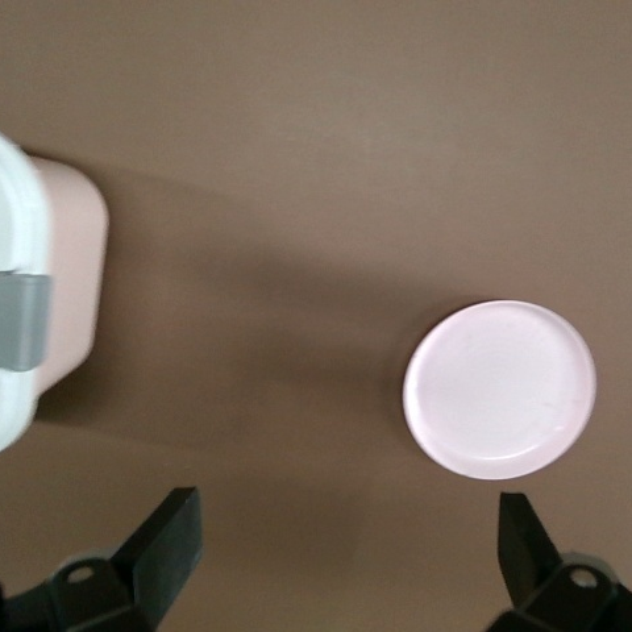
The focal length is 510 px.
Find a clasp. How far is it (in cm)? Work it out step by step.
Pixel: (12, 320)
Endpoints: (9, 370), (18, 271)
Size in pixels = sqrt((18 - 9)**2 + (370 - 271)**2) = 99 px
Real size ~ 6.6 cm
Distance = focal length * real size / size in pixels = 510 * 6.6 / 99 = 34.0 cm
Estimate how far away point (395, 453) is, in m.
0.525
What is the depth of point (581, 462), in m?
0.535
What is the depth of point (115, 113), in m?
0.445
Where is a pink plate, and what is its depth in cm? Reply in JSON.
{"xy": [499, 390], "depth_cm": 51.0}
